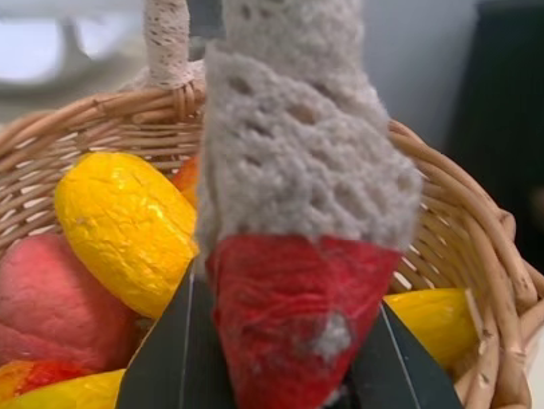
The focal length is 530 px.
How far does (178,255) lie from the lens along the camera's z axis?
0.180 metres

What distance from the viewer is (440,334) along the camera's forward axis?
0.493ft

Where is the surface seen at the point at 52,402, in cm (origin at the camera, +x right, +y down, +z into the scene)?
(-6.1, 5.6, 14.2)

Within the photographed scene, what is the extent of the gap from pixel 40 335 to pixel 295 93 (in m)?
0.160

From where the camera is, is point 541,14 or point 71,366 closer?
point 71,366

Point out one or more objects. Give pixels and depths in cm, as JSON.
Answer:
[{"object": "yellow lemon", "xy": [125, 225], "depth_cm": 18.2}]

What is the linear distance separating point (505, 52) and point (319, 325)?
0.911 metres

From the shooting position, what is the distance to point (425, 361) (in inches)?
2.75

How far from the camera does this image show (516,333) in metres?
0.134

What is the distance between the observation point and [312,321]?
0.186ft

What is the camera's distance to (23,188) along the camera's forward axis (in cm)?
21.5

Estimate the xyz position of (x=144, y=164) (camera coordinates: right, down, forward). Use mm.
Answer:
(-49, -15, 200)

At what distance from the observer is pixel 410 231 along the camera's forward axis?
0.211ft

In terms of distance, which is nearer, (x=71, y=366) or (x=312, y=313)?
(x=312, y=313)

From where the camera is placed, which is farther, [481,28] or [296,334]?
[481,28]

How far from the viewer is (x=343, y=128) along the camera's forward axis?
0.060 m

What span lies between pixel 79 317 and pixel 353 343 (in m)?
0.148
